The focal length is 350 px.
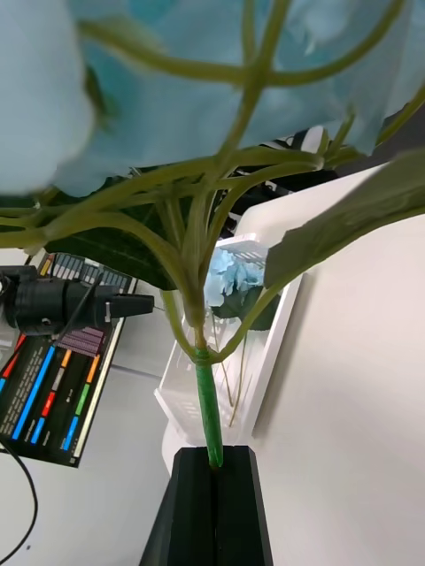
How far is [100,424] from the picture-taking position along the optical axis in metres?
2.23

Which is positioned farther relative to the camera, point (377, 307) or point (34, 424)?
point (34, 424)

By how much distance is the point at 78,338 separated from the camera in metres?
1.91

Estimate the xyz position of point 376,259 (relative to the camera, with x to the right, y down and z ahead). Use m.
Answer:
(0.235, -0.034, 0.483)

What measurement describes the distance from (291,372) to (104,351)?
61.55 inches

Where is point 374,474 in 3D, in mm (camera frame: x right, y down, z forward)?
(182, 209, 377)

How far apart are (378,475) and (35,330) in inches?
19.24

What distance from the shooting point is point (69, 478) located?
2175mm

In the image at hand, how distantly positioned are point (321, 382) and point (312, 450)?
0.303 feet

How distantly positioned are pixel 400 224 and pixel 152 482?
99.92 inches

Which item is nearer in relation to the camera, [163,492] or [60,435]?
[60,435]

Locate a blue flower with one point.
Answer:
(204, 390)

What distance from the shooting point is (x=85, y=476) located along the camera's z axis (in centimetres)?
222.0

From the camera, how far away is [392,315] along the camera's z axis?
427 millimetres

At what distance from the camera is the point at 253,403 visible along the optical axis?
572 mm

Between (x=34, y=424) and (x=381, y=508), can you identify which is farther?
(x=34, y=424)

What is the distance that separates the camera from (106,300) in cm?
52.5

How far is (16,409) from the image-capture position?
1.64 metres
